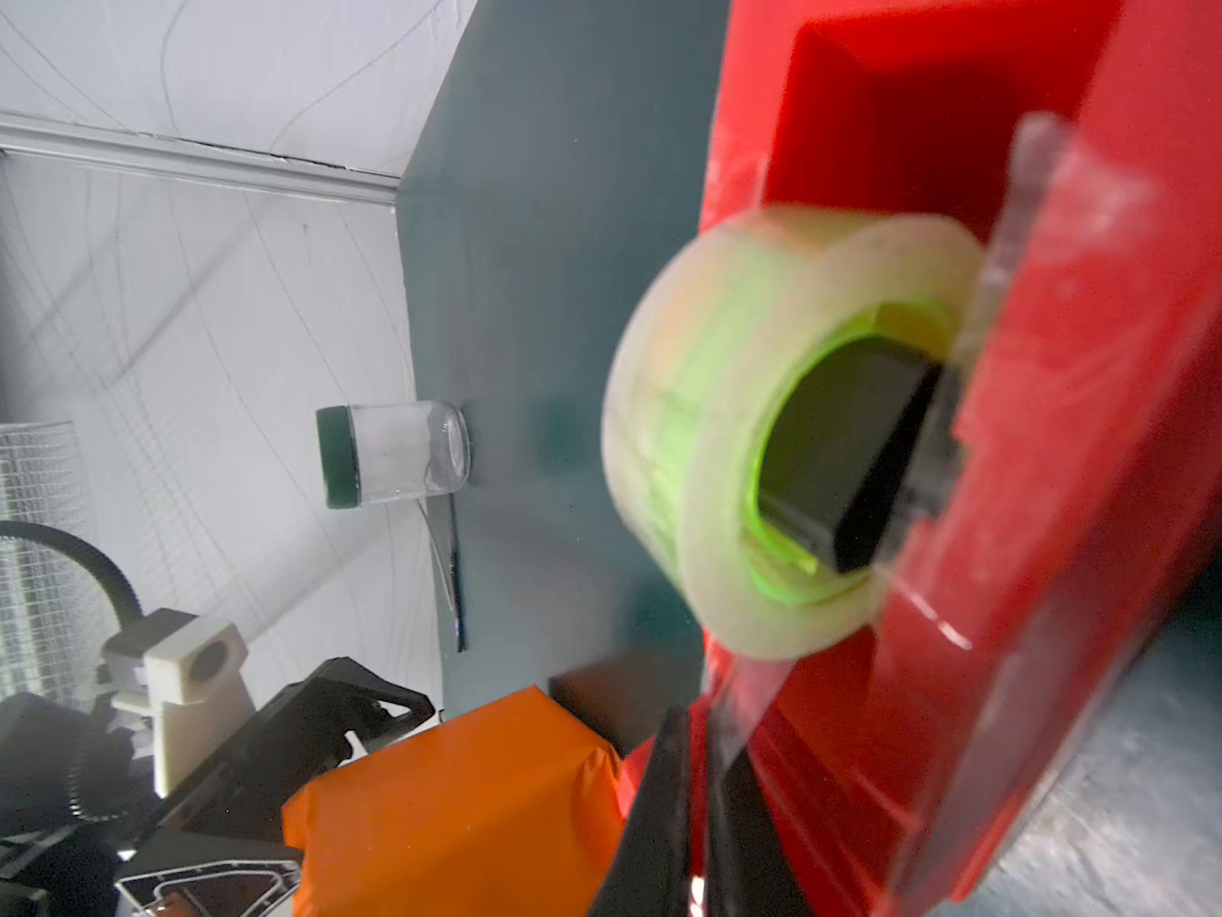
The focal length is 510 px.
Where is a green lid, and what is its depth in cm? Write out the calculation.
Pixel: (340, 458)
Opposite edges: (332, 407), (345, 507)
Size in pixels = √((345 − 332)² + (507 − 407)²) = 101 px
Actual size ≈ 8.0 cm
Distance from the camera = focal length × actual size ÷ size in pixels = 510 × 8.0 ÷ 101 = 40.4 cm
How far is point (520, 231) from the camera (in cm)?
32.8
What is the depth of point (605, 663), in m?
0.277
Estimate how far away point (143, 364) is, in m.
0.599
